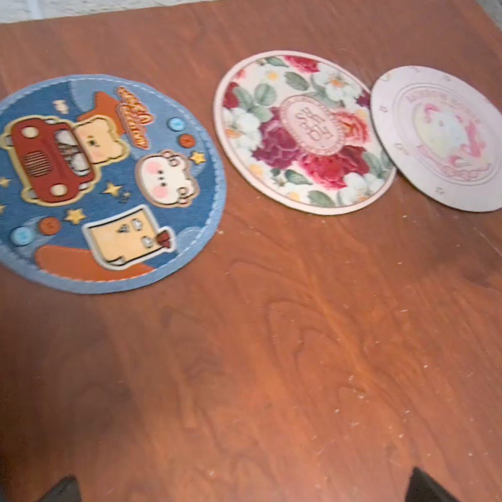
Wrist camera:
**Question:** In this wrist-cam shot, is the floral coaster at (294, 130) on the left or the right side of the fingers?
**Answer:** Looks like right.

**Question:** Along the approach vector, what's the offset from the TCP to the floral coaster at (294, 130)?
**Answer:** Close to 0.270 meters.

